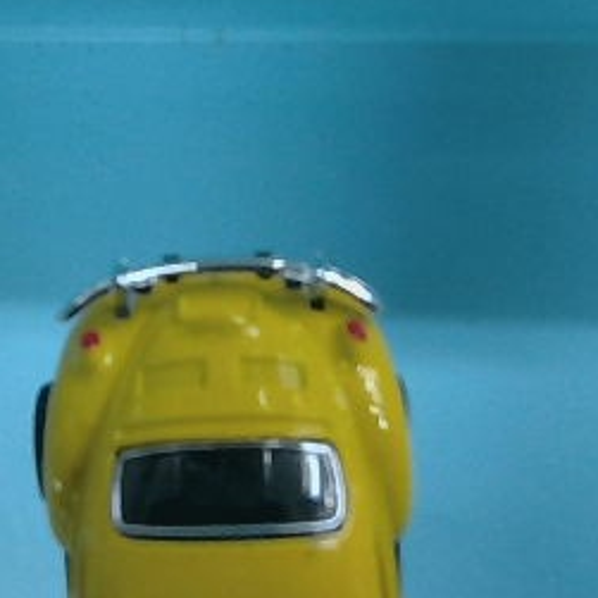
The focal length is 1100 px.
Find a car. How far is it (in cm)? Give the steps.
Pixel: (222, 420)
Edge pixels: (68, 562), (399, 560)
Apparent span = √((399 - 68)² + (562 - 560)²) = 331 px
Actual span ≈ 3.9 cm
Depth = focal length · actual span / apparent span = 1100 · 3.9 / 331 = 13.0 cm
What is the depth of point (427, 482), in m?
0.249
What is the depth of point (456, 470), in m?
0.247
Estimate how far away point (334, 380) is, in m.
0.131
